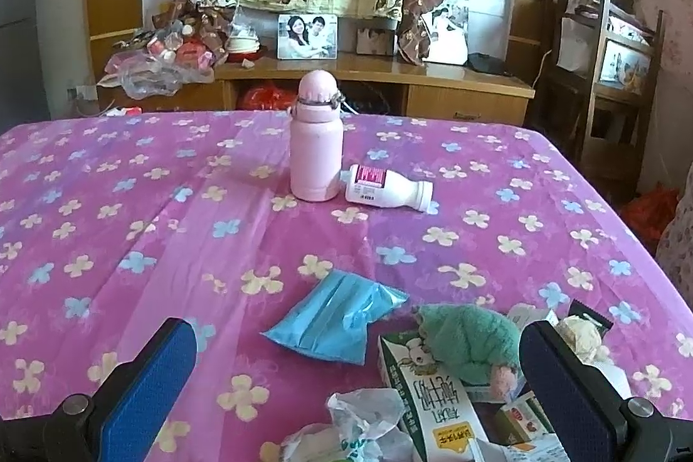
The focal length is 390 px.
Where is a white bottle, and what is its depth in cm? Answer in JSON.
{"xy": [389, 193], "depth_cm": 48.4}
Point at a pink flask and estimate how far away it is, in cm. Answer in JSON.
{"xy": [317, 145], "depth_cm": 47.0}
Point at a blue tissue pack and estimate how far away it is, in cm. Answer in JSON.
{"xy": [335, 321], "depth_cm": 30.8}
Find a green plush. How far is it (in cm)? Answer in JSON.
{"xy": [464, 340], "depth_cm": 24.6}
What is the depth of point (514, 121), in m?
1.507
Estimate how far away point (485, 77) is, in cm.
150.9
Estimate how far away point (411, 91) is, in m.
1.446
